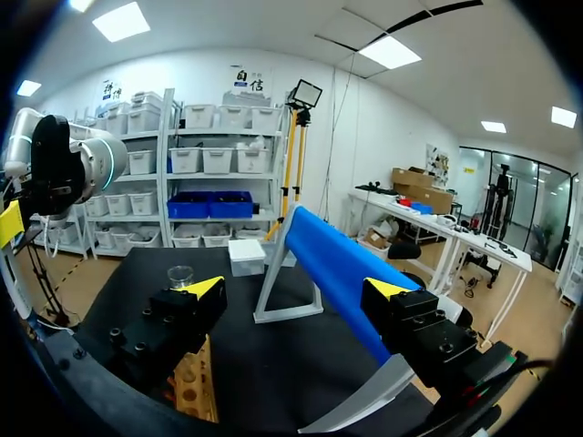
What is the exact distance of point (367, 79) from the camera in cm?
243.2

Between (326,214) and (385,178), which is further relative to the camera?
(385,178)

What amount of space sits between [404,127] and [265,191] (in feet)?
9.274

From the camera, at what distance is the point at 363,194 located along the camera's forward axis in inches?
88.85

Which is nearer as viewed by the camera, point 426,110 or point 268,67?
point 268,67

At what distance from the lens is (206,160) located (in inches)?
59.53

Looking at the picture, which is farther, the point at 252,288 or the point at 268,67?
the point at 268,67

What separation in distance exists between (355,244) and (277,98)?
2435 millimetres

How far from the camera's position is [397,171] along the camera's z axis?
2.796 metres

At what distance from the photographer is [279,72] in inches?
78.99

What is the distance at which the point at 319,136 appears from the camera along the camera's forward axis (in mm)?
2422

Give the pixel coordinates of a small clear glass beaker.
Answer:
[181,273]

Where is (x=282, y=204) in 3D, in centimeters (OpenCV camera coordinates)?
(-12.3, -8.3, 185.4)

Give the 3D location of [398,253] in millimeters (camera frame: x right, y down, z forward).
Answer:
(776, 307, 1279)

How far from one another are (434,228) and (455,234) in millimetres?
219

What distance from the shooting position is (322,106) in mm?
2323

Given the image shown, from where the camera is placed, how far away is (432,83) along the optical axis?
73.36 inches

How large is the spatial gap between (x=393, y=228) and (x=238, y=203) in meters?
2.360
